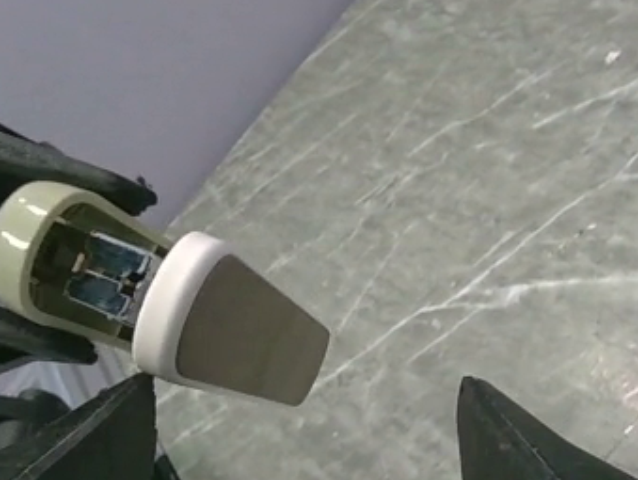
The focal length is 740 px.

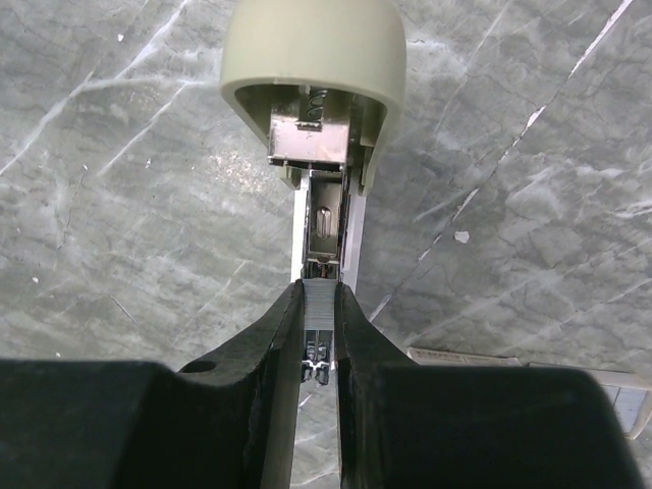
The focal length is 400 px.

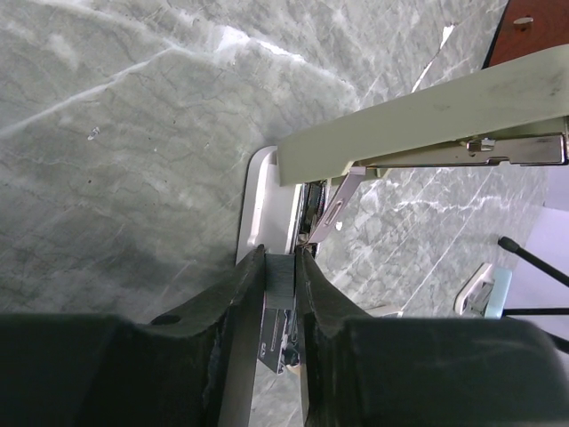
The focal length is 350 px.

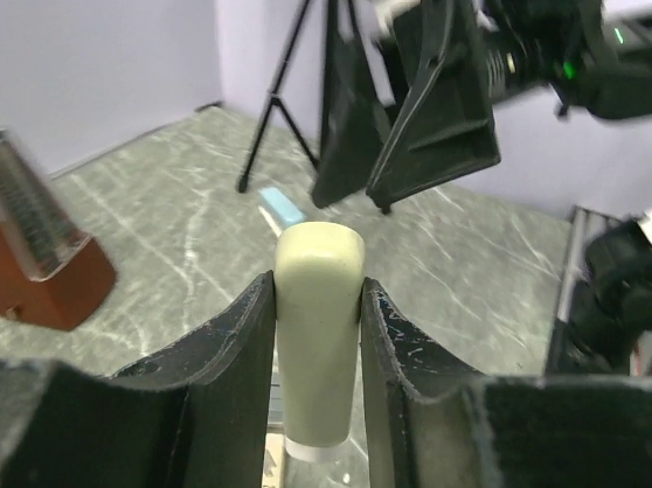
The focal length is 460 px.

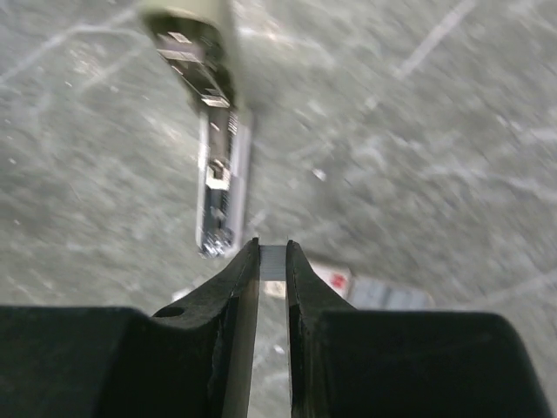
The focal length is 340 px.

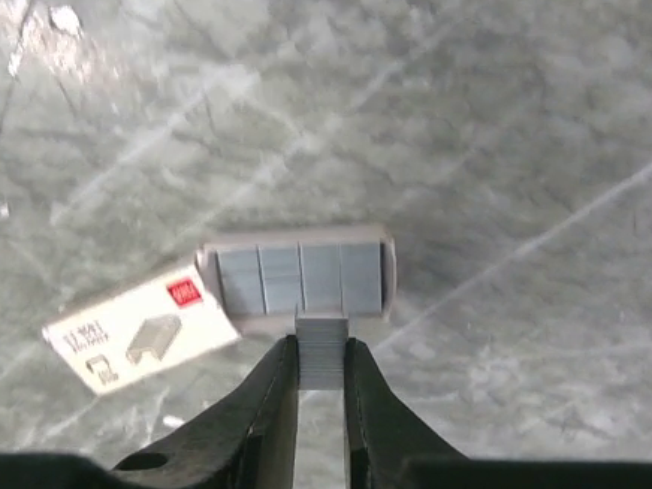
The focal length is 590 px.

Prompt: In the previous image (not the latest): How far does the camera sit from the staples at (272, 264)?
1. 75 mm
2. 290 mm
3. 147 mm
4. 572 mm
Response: 3

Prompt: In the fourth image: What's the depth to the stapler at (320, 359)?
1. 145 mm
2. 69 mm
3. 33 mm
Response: 1

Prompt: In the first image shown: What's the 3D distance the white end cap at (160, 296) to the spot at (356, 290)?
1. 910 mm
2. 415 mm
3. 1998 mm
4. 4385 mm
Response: 2

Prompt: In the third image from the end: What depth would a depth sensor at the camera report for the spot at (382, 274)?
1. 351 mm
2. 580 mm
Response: 2

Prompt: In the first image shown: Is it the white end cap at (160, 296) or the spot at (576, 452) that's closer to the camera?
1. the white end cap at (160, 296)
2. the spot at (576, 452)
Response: 2

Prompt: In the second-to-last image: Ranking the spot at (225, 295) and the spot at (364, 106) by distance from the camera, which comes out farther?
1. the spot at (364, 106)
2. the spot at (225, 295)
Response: 1

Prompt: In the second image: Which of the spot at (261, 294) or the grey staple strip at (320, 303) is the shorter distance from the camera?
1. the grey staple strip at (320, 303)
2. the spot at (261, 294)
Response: 1

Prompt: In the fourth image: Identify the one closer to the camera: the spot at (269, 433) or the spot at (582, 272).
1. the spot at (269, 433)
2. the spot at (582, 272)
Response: 1

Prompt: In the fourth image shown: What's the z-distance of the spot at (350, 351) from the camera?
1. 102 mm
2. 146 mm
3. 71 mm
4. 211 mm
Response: 2

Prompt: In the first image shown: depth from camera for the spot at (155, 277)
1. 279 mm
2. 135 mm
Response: 2

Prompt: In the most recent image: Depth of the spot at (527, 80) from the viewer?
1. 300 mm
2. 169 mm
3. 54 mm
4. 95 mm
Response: 2

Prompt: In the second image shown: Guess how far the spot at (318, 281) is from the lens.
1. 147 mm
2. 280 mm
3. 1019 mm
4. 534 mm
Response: 1

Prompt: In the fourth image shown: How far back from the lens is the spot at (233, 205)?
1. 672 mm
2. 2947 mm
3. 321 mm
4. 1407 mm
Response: 1

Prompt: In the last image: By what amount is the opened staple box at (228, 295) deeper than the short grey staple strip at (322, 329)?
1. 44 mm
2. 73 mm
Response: 1

